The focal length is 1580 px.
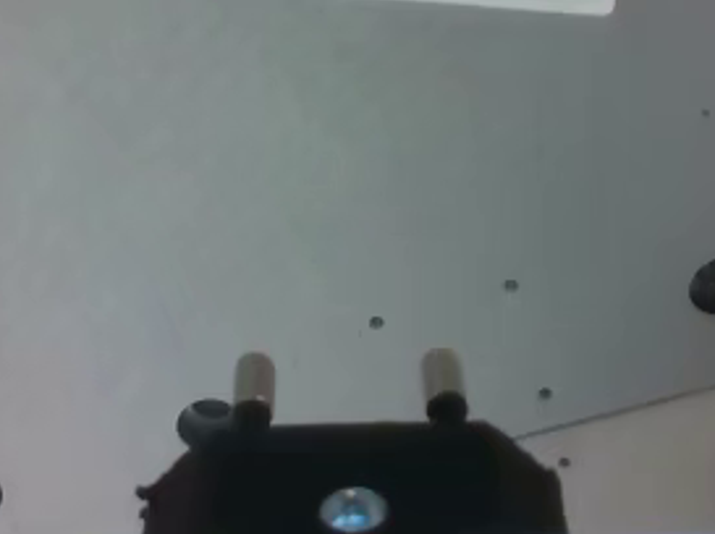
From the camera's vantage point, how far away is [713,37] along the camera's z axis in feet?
1.230

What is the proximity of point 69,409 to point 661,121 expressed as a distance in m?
0.174

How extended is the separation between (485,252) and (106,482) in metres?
0.126

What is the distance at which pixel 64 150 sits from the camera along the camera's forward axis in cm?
38.6

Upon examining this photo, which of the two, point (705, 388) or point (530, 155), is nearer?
point (530, 155)

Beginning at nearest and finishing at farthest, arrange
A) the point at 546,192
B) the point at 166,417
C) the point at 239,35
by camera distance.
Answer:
the point at 239,35 < the point at 546,192 < the point at 166,417

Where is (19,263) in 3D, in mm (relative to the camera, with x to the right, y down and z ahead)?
(-86, -1, 403)

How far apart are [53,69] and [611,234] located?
5.73 inches

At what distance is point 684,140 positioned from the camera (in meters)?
0.390

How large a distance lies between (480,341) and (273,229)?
6.5 centimetres

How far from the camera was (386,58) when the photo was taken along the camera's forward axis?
1.230ft

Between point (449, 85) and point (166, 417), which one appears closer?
point (449, 85)

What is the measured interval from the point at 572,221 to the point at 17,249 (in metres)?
0.141

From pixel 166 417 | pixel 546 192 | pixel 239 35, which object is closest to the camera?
pixel 239 35

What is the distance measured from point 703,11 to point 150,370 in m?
0.170

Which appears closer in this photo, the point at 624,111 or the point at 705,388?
the point at 624,111

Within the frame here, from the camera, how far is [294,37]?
0.371 metres

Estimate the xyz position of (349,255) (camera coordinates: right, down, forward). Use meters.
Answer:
(-0.002, -0.003, 0.405)

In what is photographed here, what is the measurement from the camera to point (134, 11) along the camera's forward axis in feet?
1.201

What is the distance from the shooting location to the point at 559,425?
438 mm

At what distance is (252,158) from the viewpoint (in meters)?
0.389

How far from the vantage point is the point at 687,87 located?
38.2 centimetres

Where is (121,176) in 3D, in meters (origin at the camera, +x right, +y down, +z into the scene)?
(-0.058, -0.022, 0.390)
